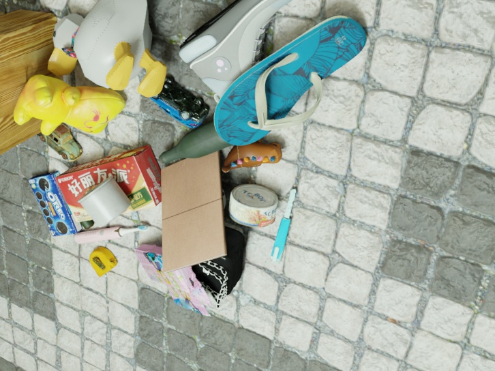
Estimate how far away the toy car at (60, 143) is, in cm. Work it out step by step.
Edge pixels: (41, 133), (73, 161)
Physical size ≈ 9.0 cm
Size in pixels = √((73 − 41)² + (161 − 133)²) = 43 px
Focal length ≈ 630 px
Depth = focal length × physical size ÷ size in pixels = 630 × 9.0 ÷ 43 = 131.9 cm
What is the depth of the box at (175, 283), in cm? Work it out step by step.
Edge pixels: (139, 246), (209, 315)
Physical size ≈ 19.7 cm
Size in pixels = √((209 − 139)² + (315 − 246)²) = 98 px
Depth = focal length × physical size ÷ size in pixels = 630 × 19.7 ÷ 98 = 126.6 cm
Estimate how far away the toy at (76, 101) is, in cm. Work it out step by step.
Edge pixels: (18, 97), (115, 117)
Physical size ≈ 19.1 cm
Size in pixels = √((115 − 18)² + (117 − 97)²) = 99 px
Depth = focal length × physical size ÷ size in pixels = 630 × 19.1 ÷ 99 = 121.5 cm
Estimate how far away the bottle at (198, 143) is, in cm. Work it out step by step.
Edge pixels: (159, 161), (218, 134)
Physical size ≈ 11.9 cm
Size in pixels = √((218 − 159)² + (161 − 134)²) = 65 px
Depth = focal length × physical size ÷ size in pixels = 630 × 11.9 ÷ 65 = 115.3 cm
